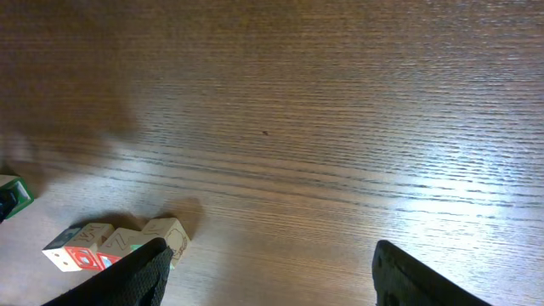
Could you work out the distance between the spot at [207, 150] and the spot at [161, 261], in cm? 11.0 centimeters
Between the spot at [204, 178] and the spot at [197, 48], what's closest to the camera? the spot at [197, 48]
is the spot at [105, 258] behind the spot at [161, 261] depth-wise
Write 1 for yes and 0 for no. 1
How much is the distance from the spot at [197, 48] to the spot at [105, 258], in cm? 20.2 centimeters
